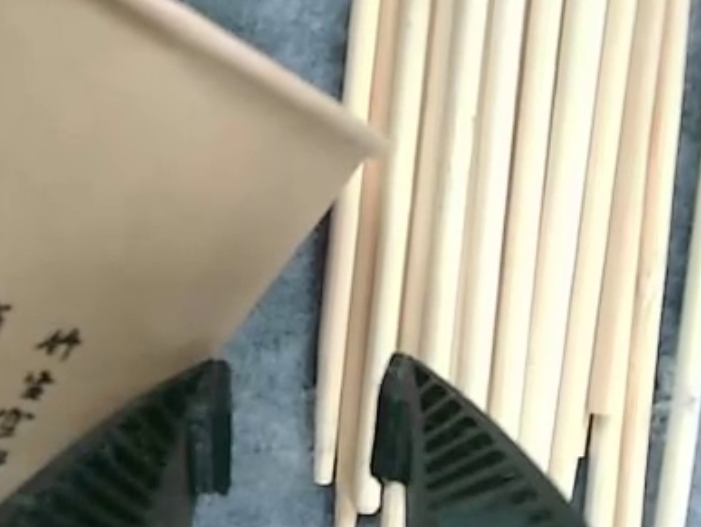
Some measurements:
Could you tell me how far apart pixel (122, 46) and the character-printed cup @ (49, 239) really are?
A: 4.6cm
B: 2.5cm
B
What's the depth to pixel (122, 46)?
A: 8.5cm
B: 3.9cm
A
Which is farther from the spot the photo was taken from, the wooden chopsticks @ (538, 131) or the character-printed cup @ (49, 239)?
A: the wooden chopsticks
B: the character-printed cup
A
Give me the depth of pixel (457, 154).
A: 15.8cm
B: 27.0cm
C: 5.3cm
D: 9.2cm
A
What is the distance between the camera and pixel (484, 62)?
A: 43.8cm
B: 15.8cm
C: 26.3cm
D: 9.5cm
B
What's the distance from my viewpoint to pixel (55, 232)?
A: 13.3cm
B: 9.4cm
B
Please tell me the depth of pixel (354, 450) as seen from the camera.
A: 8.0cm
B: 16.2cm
B
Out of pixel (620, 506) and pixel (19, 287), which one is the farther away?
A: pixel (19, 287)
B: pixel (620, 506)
B
